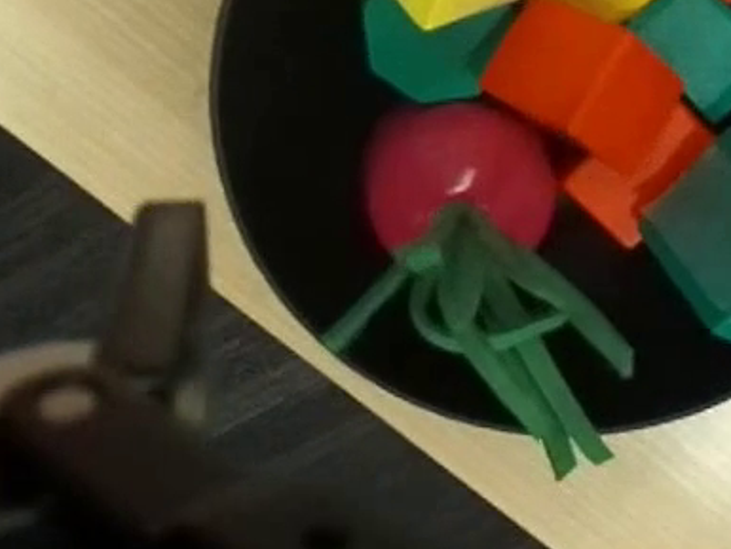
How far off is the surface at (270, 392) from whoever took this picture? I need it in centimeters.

I'd say 131.2 centimeters.

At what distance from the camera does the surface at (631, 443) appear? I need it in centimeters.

Roughly 42.9 centimeters.

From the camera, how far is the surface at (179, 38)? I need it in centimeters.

Approximately 40.1 centimeters.

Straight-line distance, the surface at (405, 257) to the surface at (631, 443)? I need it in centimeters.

About 11.4 centimeters.

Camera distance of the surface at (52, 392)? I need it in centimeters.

11.5 centimeters.

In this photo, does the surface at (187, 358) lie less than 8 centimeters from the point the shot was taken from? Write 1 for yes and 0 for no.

0

